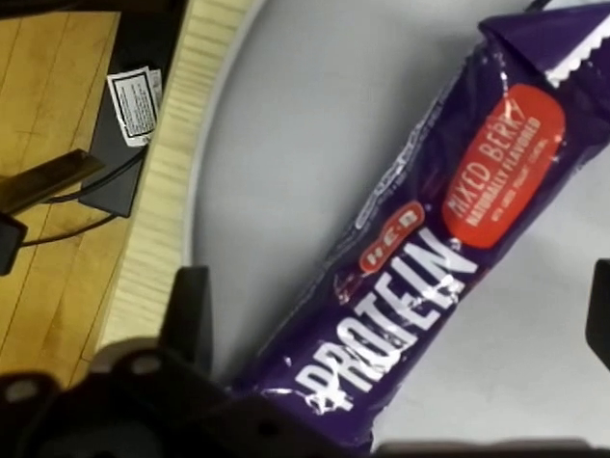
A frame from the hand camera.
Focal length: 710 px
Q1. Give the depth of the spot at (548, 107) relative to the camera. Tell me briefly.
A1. The spot at (548, 107) appears at a camera distance of 6.3 inches.

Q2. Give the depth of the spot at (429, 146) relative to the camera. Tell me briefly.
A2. The spot at (429, 146) appears at a camera distance of 6.9 inches.

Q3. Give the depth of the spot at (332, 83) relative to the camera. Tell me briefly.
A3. The spot at (332, 83) appears at a camera distance of 7.5 inches.

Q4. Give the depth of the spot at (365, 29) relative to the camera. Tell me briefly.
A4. The spot at (365, 29) appears at a camera distance of 7.3 inches.

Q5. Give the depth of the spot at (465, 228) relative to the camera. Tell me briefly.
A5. The spot at (465, 228) appears at a camera distance of 6.7 inches.

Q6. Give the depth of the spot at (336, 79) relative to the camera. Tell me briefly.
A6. The spot at (336, 79) appears at a camera distance of 7.5 inches.

